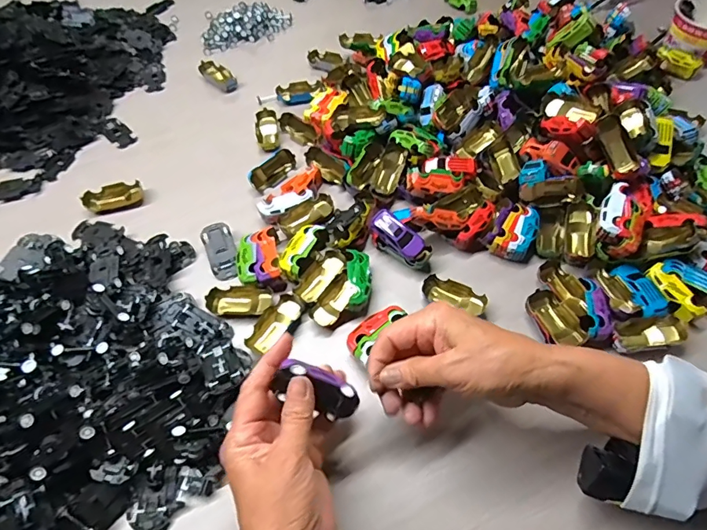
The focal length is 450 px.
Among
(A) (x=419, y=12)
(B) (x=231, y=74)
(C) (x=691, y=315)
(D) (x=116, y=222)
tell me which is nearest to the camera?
(C) (x=691, y=315)

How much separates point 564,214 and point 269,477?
39.3cm

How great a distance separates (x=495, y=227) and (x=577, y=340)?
0.146m

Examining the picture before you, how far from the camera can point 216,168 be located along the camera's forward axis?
577 mm

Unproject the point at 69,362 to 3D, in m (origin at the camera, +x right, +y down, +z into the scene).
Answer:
(-0.253, 0.088, 0.424)

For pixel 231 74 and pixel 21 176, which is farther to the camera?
pixel 231 74

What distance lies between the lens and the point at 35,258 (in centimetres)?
48.1

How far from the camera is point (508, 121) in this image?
54.0cm

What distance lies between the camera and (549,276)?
450 mm

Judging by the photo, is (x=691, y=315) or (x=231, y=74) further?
(x=231, y=74)

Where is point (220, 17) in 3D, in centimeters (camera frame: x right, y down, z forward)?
(-21.0, -39.6, 73.4)

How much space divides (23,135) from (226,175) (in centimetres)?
27.0

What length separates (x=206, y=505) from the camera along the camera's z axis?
14.38 inches

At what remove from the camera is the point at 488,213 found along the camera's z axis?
0.474m

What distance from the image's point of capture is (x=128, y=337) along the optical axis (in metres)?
0.440

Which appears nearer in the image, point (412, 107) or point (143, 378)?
point (143, 378)

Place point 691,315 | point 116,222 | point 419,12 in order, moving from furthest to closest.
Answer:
point 419,12
point 116,222
point 691,315

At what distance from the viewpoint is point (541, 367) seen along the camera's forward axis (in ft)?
0.962

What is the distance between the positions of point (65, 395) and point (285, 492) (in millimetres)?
210

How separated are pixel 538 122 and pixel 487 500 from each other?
1.296ft

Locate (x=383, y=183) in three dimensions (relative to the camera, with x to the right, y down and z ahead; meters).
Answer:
(0.038, -0.098, 0.539)

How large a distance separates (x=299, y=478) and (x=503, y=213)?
1.101ft

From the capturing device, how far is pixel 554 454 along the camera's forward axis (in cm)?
36.2
